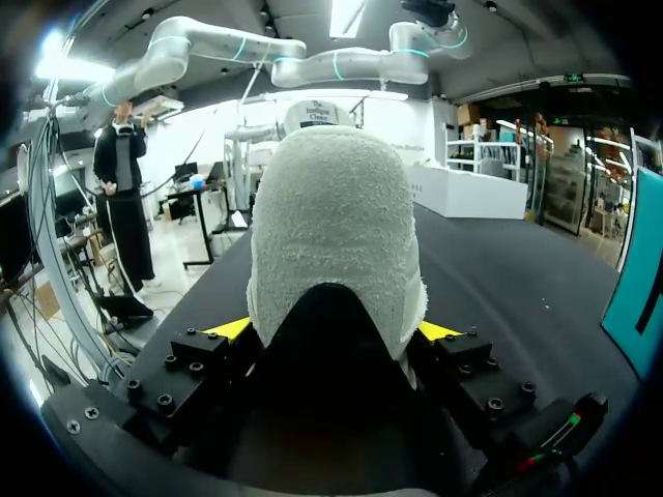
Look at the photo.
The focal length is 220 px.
Where along the depth axis is the spot at <512, 254>, counting from the camera, in centimeters? Roughly is fine. Say it as you would aloud.
twenty-four centimetres
How far away from the viewer does the spot at <155, 179> sit, in centimeters? Roughly is fine. Say it as you would aloud.
four hundred six centimetres
Check which of the spot at <223, 297> and the spot at <185, 224> is farther from the camera.
the spot at <185, 224>
How far would I have to move to get from the spot at <252, 110> to the spot at <512, 254> in a straight line, in centimeters? Roughly is fine. Say it as you would aloud.
four hundred ninety-nine centimetres
What depth would a depth sensor at the camera report for the spot at <252, 110>, in centimeters? Roughly is fine. Say it as you would aloud.
three hundred eighty-two centimetres
Compute the depth of the spot at <431, 122> in camera coordinates. Give it in centimeters. Roughly is fine. Say it as you would aloud.
four hundred twenty-two centimetres
How far is the spot at <188, 133> from where the picture was taken, in centimeters? Roughly is fine. Say it as you would aloud.
three hundred ninety-three centimetres
Estimate, in the real 3D scene, the distance from the spot at <155, 179> to the spot at <188, 133>. Give it in centimeters. Roughly is fine. Say it as you would aloud.
one hundred forty-five centimetres
